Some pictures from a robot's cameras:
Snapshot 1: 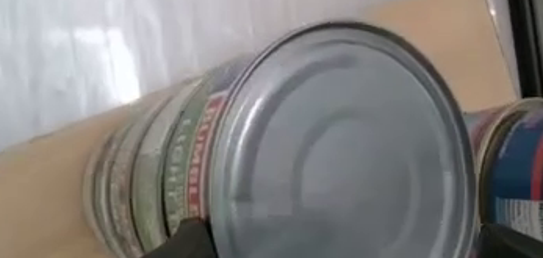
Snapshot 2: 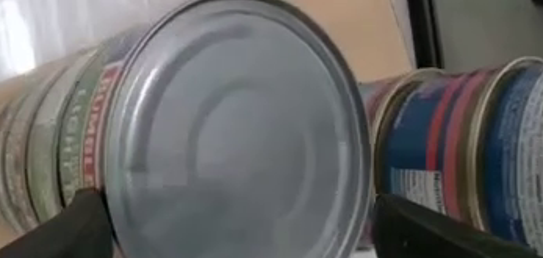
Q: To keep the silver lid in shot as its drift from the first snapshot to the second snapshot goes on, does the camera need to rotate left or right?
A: Left.
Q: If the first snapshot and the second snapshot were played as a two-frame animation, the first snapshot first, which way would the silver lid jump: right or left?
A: Left.
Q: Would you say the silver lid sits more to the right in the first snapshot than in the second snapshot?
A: Yes.
